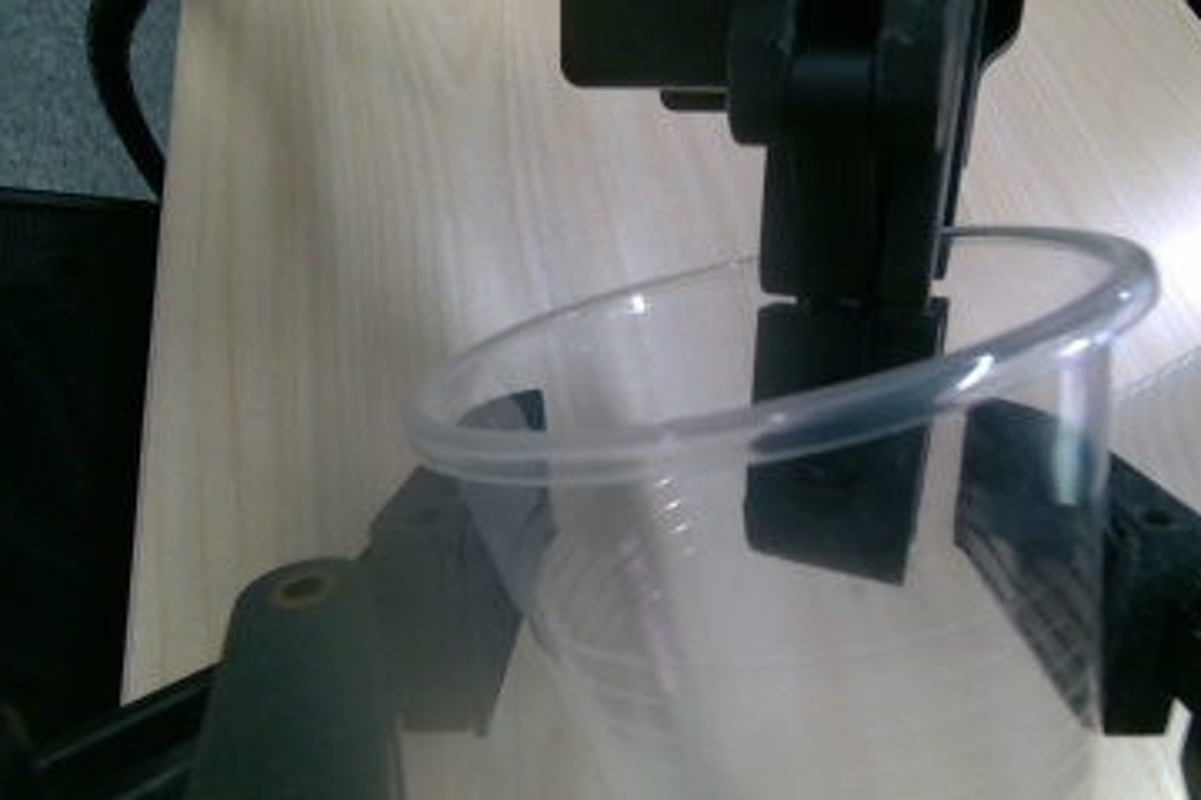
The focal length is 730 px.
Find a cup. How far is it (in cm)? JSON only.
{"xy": [815, 641], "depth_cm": 7.2}
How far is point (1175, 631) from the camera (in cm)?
7.4
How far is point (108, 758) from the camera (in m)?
0.062
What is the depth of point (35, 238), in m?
0.226
